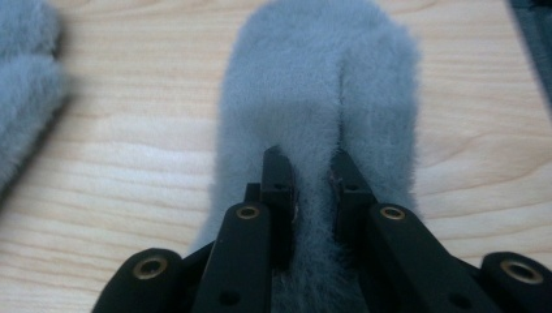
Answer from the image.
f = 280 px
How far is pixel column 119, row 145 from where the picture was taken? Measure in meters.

The depth is 0.144 m.

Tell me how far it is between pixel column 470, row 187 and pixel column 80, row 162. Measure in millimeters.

Best guess: 187 mm.

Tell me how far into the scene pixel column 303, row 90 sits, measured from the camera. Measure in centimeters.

The camera is 10.3 cm from pixel column 303, row 90.

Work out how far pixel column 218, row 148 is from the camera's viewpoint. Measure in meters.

That's 0.141 m.

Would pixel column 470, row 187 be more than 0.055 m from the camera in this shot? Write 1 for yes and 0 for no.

1

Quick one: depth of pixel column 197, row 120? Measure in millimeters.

I'd estimate 149 mm.

